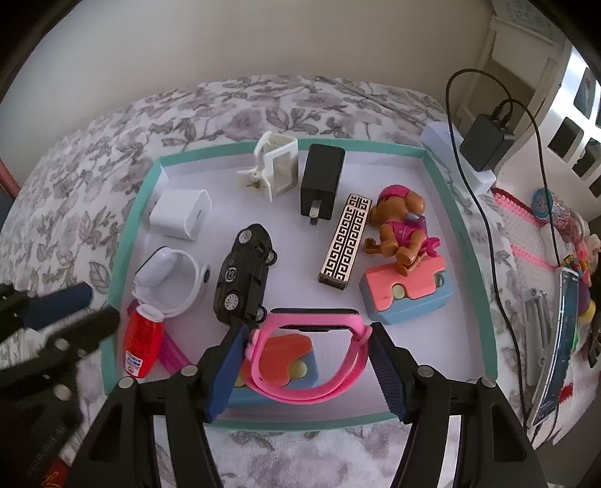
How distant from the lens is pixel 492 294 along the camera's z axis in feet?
0.546

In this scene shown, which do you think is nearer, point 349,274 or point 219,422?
point 219,422

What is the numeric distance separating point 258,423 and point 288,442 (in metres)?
0.031

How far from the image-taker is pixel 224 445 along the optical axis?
0.386 ft

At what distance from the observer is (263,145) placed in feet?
0.531

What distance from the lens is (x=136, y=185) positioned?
0.701ft

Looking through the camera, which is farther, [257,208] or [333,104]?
[333,104]

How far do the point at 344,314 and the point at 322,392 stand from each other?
4.3 cm

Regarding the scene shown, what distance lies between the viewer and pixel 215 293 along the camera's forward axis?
5.47 inches

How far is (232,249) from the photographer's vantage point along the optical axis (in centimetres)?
14.6

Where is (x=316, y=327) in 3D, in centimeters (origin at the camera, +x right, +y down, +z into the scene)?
(0.6, 3.1, 11.2)

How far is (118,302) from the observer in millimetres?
139

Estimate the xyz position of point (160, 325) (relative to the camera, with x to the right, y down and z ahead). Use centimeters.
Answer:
(-9.2, 3.9, 12.4)

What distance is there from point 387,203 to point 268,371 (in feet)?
0.462

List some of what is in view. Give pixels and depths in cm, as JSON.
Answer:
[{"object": "pink watch", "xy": [311, 360], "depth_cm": 12.7}, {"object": "black toy car", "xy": [246, 271], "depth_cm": 14.0}, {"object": "teal-rimmed tray", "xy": [124, 240], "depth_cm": 15.1}]

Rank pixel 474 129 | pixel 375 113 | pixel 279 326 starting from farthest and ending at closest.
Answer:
pixel 375 113 > pixel 474 129 > pixel 279 326

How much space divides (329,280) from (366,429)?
11.1cm

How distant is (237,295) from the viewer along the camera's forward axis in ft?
0.417
